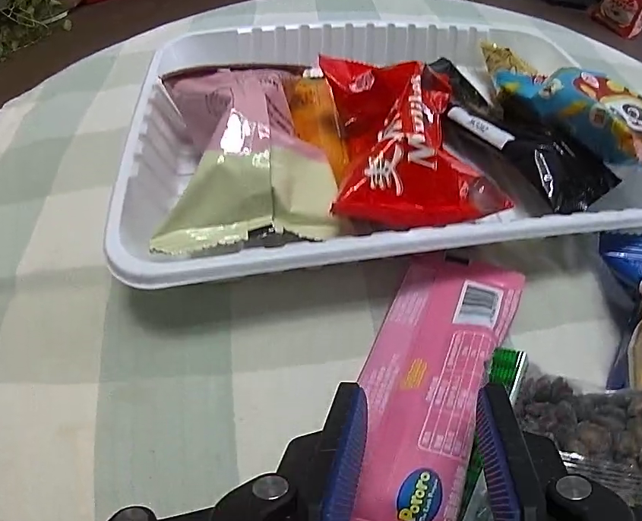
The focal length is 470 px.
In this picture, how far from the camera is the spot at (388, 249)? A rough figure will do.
6 in
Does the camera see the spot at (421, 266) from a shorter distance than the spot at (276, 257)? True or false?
false
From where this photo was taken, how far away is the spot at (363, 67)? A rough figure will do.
8 in
